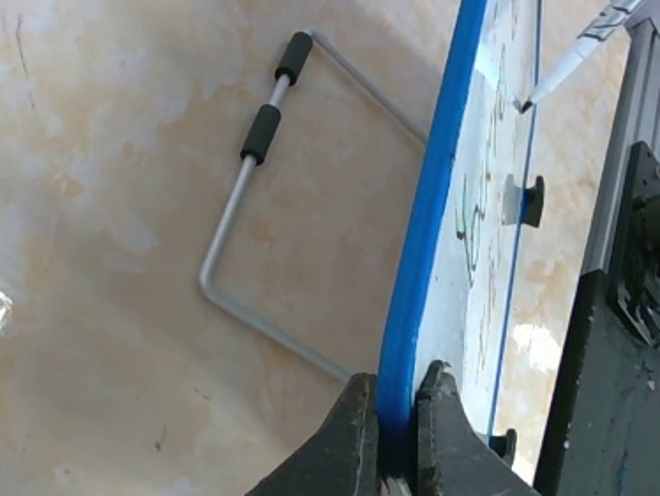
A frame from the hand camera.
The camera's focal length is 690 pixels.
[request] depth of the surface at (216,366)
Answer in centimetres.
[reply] 25.1 centimetres.
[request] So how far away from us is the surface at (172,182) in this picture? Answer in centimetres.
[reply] 26.2 centimetres.
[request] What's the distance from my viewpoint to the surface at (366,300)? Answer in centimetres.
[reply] 31.2 centimetres.
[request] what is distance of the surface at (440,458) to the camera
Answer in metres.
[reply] 0.092 metres.
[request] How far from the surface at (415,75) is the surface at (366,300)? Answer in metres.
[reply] 0.150 metres.
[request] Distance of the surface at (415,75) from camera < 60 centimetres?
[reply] Yes.
